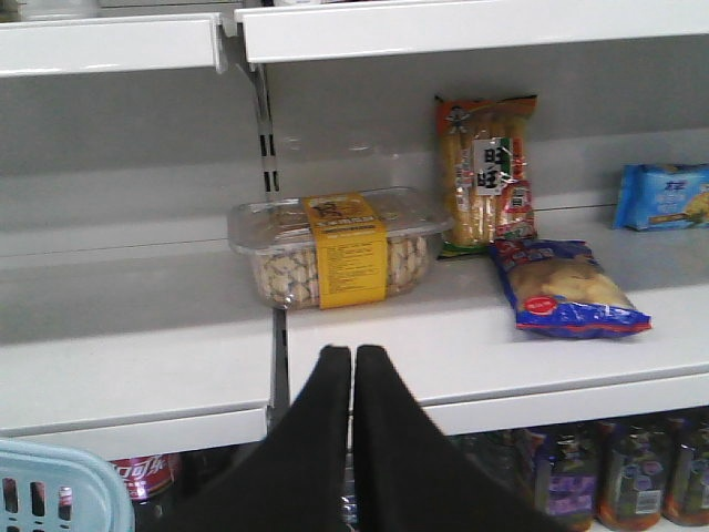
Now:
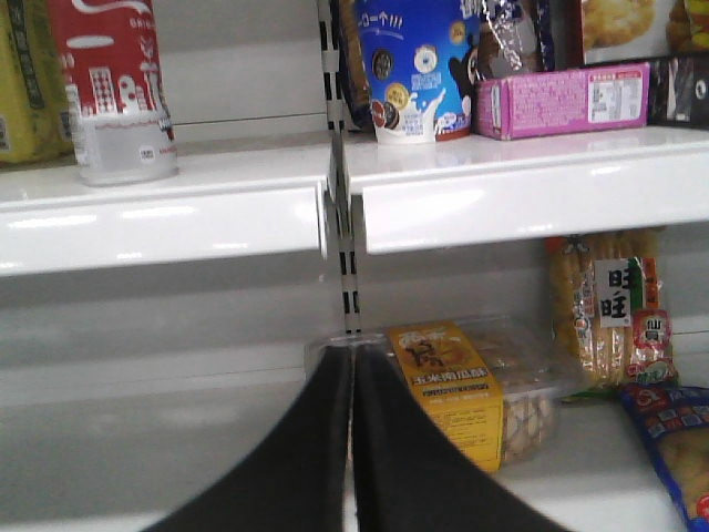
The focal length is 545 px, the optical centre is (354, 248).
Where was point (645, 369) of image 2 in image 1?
[510, 229]
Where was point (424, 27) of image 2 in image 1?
out of view
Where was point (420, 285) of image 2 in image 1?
[331, 166]
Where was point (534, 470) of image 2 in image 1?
[413, 298]
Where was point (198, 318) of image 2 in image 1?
[131, 195]
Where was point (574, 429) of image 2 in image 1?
[450, 274]
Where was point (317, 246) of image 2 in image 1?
[212, 64]
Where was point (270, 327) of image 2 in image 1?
[199, 203]
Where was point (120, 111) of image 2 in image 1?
out of view
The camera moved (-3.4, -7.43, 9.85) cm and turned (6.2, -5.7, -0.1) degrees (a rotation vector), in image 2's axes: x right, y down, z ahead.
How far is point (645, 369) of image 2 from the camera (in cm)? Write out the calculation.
In image 1: (510, 229)
Lens distortion: small
Without the rotation = (510, 229) rotated by (-6.2, 5.7, 0.1) degrees = (571, 289)
Disparity in y = 289 - 369 = -80 px
Pixels from centre = 289 - 248 = 41 px
Depth = (focal length * move down - pixels from centre * move ahead) / disparity = (545 * (-7.43) - 41 * 9.85) / (-80) = (-4049.35 - 403.85) / (-80) = -4453.2 / (-80) = 55.7 cm
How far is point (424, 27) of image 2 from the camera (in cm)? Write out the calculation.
In image 1: out of view, so can't triangulate
Depth by eye ~ 33.4 cm
